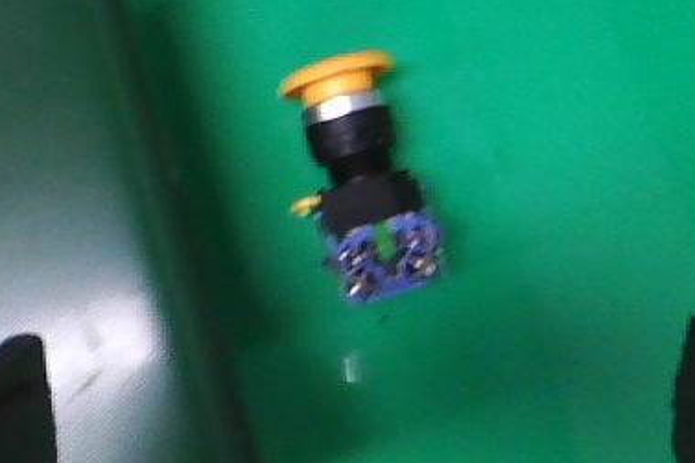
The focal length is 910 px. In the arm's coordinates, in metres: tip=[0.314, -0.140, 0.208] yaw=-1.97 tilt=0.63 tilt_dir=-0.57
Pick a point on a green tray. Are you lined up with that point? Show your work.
Green tray: pixel (651, 133)
Spot straight below the gripper: (312, 395)
Gap right in the picture ~ 0.125 m
Gap up in the picture ~ 0.091 m
Picture right, in the arm's axes = (cos(yaw), sin(yaw)) = (cos(-1.97), sin(-1.97)) = (-0.389, -0.921)
Picture up, in the arm's axes = (-sin(yaw), cos(yaw)) = (0.921, -0.389)
Move = gap right * picture right + gap up * picture up = 0.125 * (-0.389, -0.921) + 0.091 * (0.921, -0.389) = (0.035, -0.151) m
Target = tip + move = (0.314, -0.140) + (0.035, -0.151) = (0.349, -0.291) m
Distance to move = sqrt(0.035**2 + (-0.151)**2) = 0.155 m
Lined up (within 0.02 m)? 0.155 >= 0.02, so no
